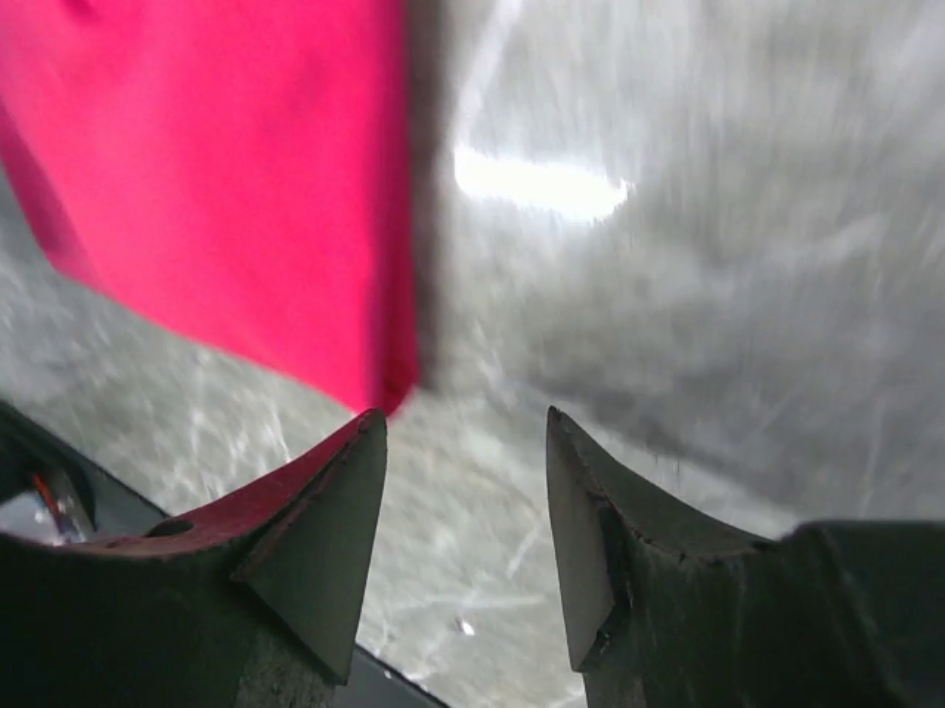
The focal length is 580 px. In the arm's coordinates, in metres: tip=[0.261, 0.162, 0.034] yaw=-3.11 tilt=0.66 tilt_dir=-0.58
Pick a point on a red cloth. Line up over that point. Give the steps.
Red cloth: pixel (204, 151)
Where the gripper would land: (509, 382)
Gap right in the picture ≈ -0.079 m
Gap up in the picture ≈ 0.061 m
Picture right, in the arm's axes = (cos(yaw), sin(yaw)) = (cos(-3.11), sin(-3.11)) = (-1.000, -0.032)
Picture up, in the arm's axes = (-sin(yaw), cos(yaw)) = (0.032, -1.000)
Move = gap right × picture right + gap up × picture up = -0.079 × (-1.000, -0.032) + 0.061 × (0.032, -1.000) = (0.081, -0.058) m
Target = tip + move = (0.261, 0.162) + (0.081, -0.058) = (0.342, 0.104) m
Distance to move = √(0.081² + (-0.058)²) = 0.100 m
Lined up already (within 0.02 m)? 0.100 ≥ 0.02, so no
